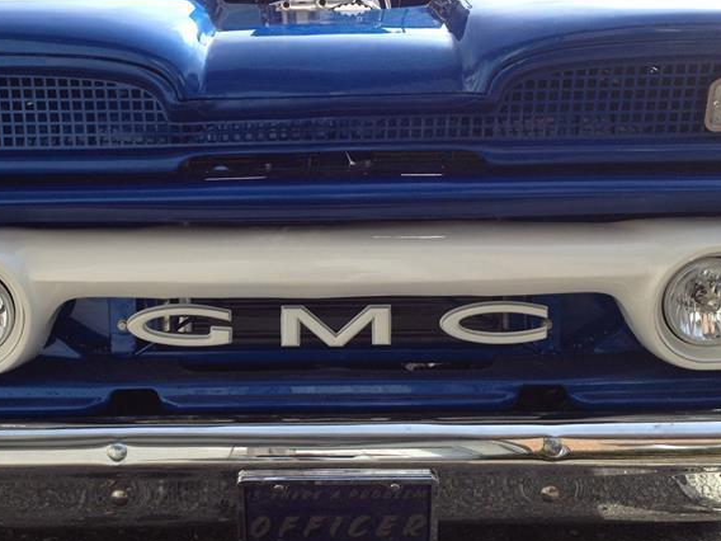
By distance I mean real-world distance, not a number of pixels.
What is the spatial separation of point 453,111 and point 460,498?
716 millimetres

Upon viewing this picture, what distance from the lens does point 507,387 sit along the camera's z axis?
2190 mm

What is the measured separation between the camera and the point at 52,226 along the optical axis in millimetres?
2088

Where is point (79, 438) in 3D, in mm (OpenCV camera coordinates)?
(-517, 309, 2008)

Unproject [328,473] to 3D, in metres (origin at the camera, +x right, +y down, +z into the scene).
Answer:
(-0.06, 0.36, 2.00)

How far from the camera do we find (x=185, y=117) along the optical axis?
2007 millimetres

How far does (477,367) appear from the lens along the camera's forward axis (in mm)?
2265

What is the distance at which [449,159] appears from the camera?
2.11 metres

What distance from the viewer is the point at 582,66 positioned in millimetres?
2048

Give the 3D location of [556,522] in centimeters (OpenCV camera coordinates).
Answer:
(37, 48, 214)

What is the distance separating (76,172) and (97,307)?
0.33 meters

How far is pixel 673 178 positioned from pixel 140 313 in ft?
3.48

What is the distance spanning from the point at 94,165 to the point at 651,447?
1152mm

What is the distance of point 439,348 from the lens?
2.25 m

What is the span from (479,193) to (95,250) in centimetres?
73

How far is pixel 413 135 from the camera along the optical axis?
81.1 inches

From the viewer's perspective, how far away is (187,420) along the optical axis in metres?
2.08

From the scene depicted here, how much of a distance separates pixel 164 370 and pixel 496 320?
680 millimetres
